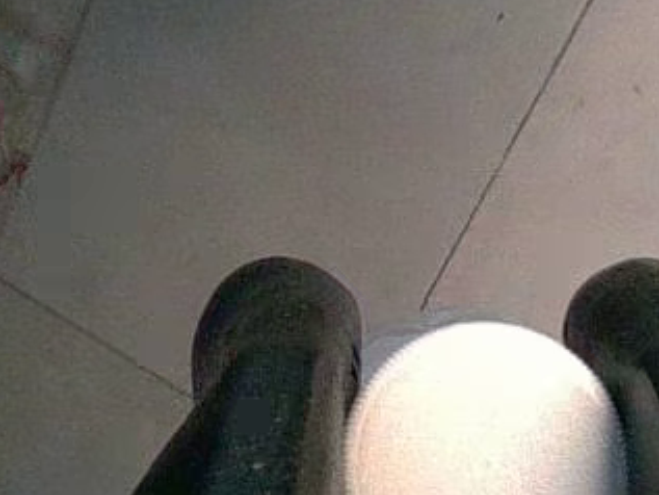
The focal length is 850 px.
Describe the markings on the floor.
Thin dark straight lines between tiles
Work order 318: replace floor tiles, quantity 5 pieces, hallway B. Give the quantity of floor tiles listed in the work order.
5 pieces
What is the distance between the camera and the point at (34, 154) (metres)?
0.763
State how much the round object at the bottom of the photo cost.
Can't tell from the photo
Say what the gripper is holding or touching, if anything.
The gripper has a round white object with a finely ribbed edge between its dark fingers.
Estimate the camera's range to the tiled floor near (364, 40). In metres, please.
0.653
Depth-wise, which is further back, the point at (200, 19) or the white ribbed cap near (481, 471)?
point at (200, 19)
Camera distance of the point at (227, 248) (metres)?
0.719
